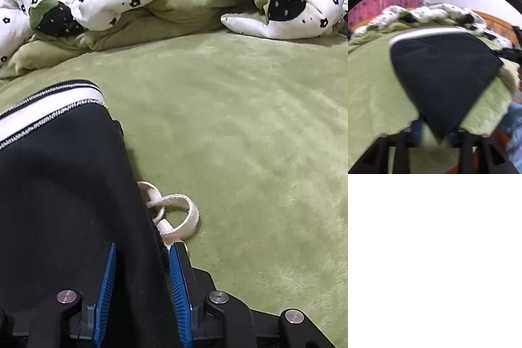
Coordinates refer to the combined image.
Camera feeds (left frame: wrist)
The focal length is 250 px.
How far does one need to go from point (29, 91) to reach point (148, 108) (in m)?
0.37

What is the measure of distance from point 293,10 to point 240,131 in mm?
398

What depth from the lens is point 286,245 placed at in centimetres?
14.9

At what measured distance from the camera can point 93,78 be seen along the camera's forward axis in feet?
1.48

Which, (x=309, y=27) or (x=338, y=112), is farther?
(x=309, y=27)

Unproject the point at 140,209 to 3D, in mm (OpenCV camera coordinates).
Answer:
(-19, 21, 145)

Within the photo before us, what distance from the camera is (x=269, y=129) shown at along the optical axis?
23.7 centimetres

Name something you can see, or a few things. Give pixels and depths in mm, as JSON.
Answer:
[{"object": "green bed", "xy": [302, 173], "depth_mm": 190}, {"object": "white drawstring", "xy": [175, 213], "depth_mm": 184}, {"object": "pants", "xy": [23, 234], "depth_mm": 145}]

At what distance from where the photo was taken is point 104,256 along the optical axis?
0.340 ft

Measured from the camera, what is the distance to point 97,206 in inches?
5.82

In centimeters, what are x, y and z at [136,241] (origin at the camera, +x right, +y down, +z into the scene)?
(-2.0, 3.6, 13.1)

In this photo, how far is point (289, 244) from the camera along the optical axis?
14.9 centimetres

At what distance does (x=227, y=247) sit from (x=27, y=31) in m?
0.80

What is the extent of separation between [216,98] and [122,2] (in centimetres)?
38.6

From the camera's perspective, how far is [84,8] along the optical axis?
1.615 ft

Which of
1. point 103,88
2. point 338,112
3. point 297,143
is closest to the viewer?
point 297,143

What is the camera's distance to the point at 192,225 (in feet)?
0.55

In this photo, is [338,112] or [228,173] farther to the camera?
[338,112]
